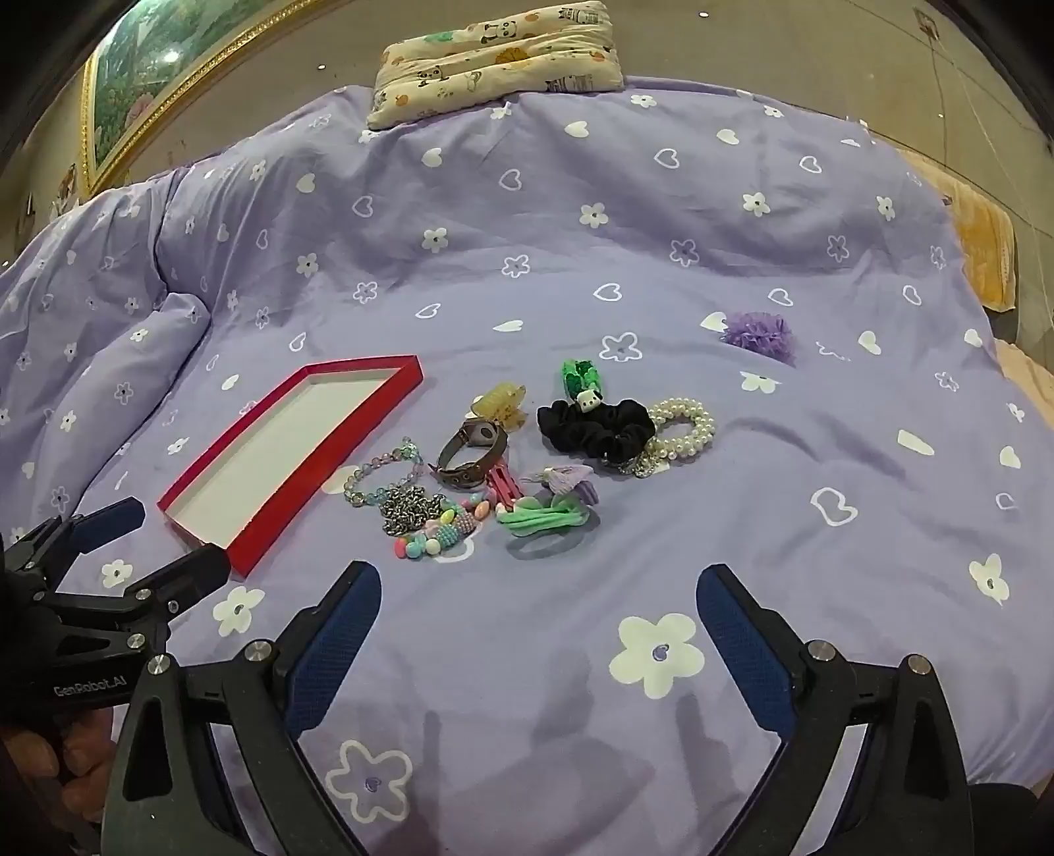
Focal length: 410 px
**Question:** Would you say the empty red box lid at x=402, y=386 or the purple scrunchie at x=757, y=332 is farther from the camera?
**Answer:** the empty red box lid

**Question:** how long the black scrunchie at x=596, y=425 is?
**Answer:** 0.082 metres

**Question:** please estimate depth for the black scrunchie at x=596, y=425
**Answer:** 0.281 metres

